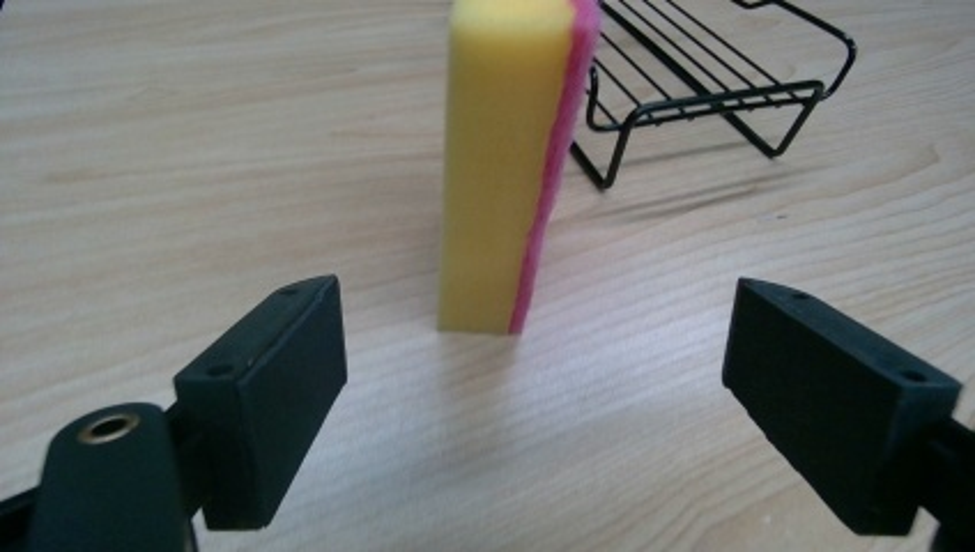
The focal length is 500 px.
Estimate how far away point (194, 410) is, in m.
0.06
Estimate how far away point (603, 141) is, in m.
0.26
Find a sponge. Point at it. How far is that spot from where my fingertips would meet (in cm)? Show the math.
Where the fingertips would meet: at (530, 309), depth ≈ 11.4 cm
Sponge: at (523, 40), depth ≈ 9.8 cm
Ahead = object depth - fingertip depth = 9.8 - 11.4 = -1.6 cm
Right of the fingertips ≈ -0.3 cm
Down from the fingertips ≈ -5.4 cm
Distance = √(ahead² + right² + down²) = √((-1.6)² + (-0.3)² + (-5.4)²) = 5.6 cm
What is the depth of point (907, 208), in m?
0.25
